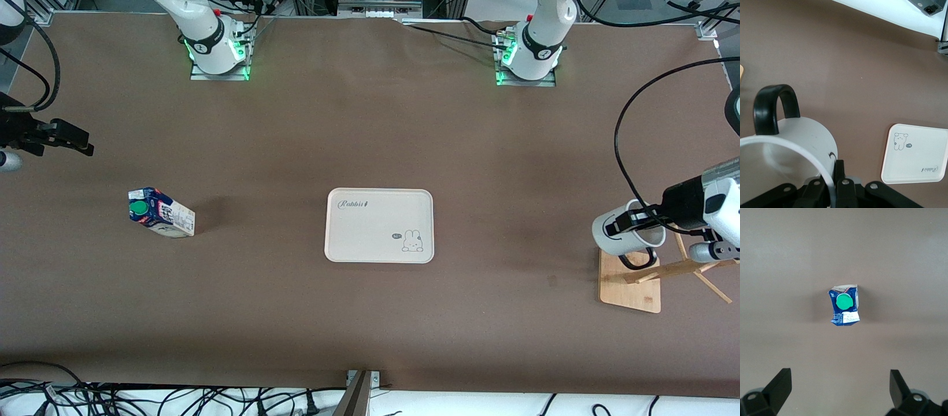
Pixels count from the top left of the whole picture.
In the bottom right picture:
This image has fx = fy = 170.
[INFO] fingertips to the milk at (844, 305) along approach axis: 18.7 centimetres
